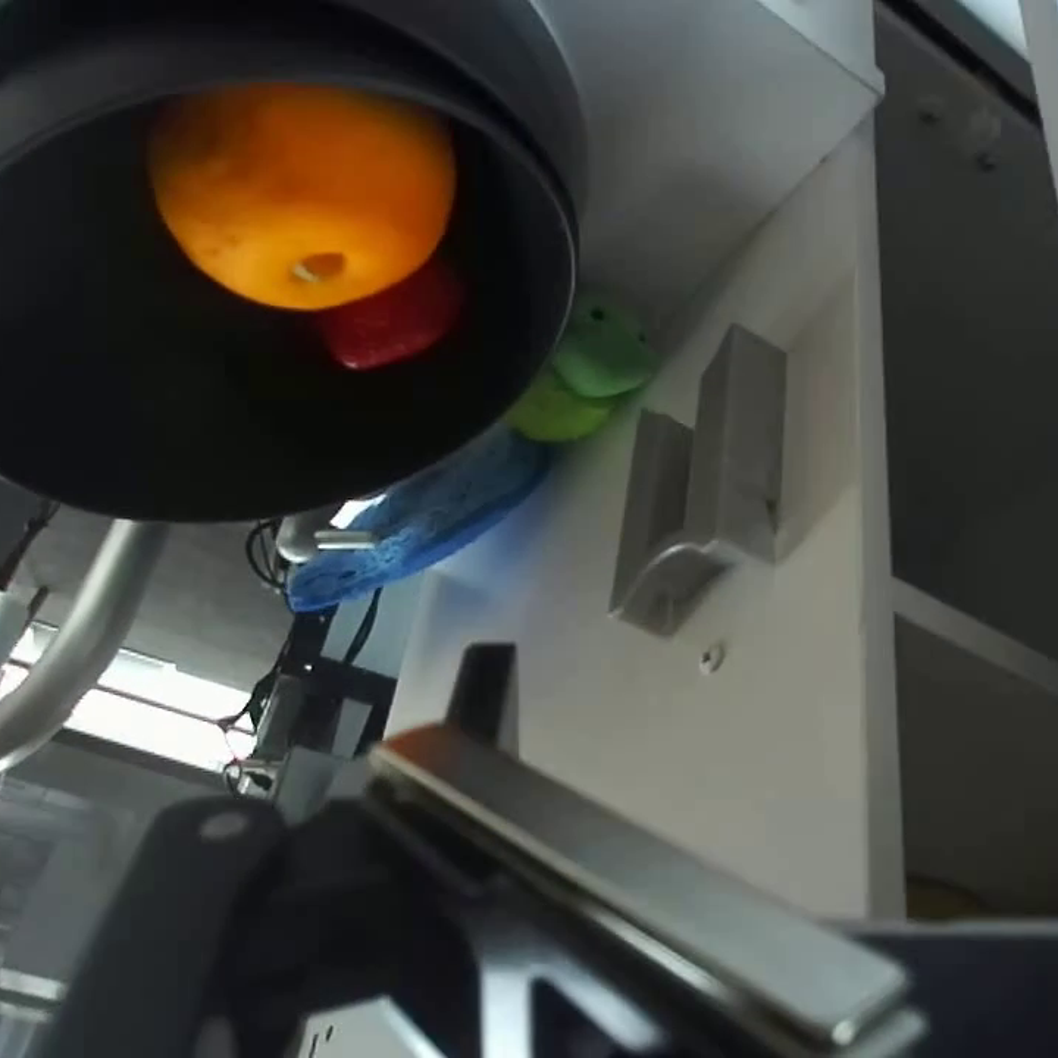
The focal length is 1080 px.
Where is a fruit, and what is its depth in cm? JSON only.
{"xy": [303, 171], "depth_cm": 26.5}
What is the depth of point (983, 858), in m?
0.311
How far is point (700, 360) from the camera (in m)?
0.334
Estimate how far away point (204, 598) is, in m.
3.026
